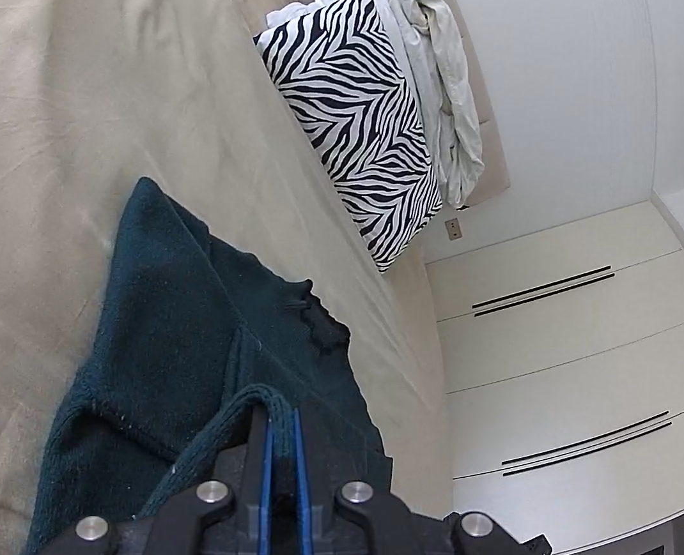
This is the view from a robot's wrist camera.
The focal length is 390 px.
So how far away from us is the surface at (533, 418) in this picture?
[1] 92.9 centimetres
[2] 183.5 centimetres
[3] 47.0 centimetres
[2]
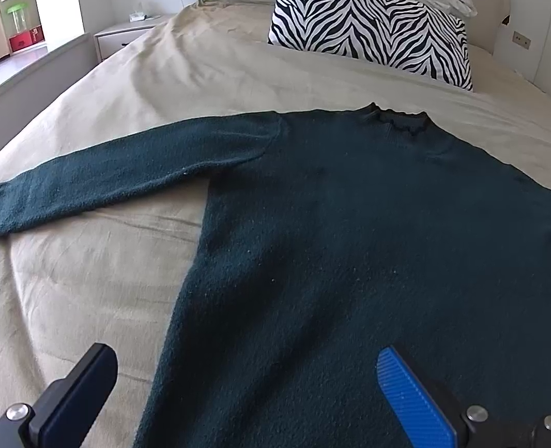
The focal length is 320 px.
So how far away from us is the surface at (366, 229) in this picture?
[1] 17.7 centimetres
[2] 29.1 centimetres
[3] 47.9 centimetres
[2]
